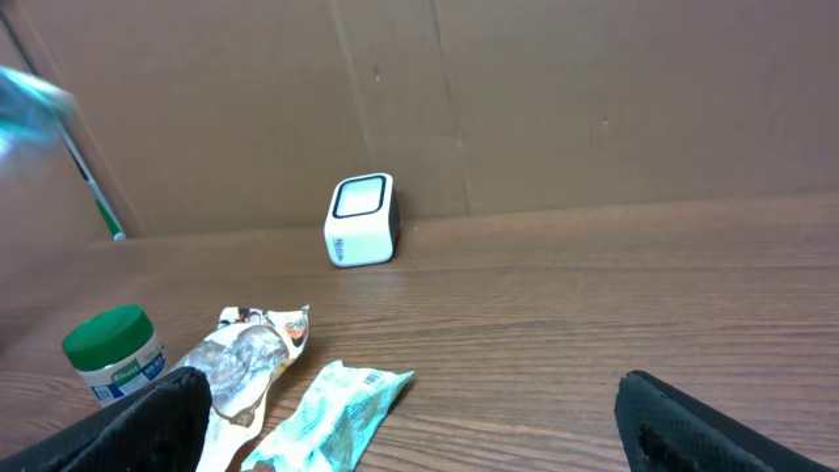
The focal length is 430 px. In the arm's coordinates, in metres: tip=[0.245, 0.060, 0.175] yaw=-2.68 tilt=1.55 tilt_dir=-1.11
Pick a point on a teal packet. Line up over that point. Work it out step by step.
Teal packet: at (319, 441)
Where the gripper would land: below the image
Gap right in the image ~ -0.096 m
Gap up in the image ~ 0.121 m
Image right, in the arm's axes = (cos(yaw), sin(yaw)) = (cos(-2.68), sin(-2.68)) = (-0.895, -0.445)
Image up, in the arm's axes = (-sin(yaw), cos(yaw)) = (0.445, -0.895)
Move = gap right * image right + gap up * image up = -0.096 * (-0.895, -0.445) + 0.121 * (0.445, -0.895) = (0.140, -0.066) m
Goal = tip + move = (0.245, 0.060) + (0.140, -0.066) = (0.385, -0.006) m
Distance to move = sqrt(0.140**2 + (-0.066)**2) = 0.155 m
Lined up before moving (within 0.02 m)? 0.155 >= 0.02, so no
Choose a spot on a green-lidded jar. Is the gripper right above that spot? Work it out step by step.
Green-lidded jar: at (112, 346)
Where the gripper would land: below the image
Gap right in the image ~ -0.293 m
Gap up in the image ~ 0.215 m
Image right, in the arm's axes = (cos(yaw), sin(yaw)) = (cos(-2.68), sin(-2.68)) = (-0.895, -0.445)
Image up, in the arm's axes = (-sin(yaw), cos(yaw)) = (0.445, -0.895)
Move = gap right * image right + gap up * image up = -0.293 * (-0.895, -0.445) + 0.215 * (0.445, -0.895) = (0.358, -0.062) m
Goal = tip + move = (0.245, 0.060) + (0.358, -0.062) = (0.603, -0.002) m
Distance to move = sqrt(0.358**2 + (-0.062)**2) = 0.363 m
Lined up (within 0.02 m)? 0.363 >= 0.02, so no
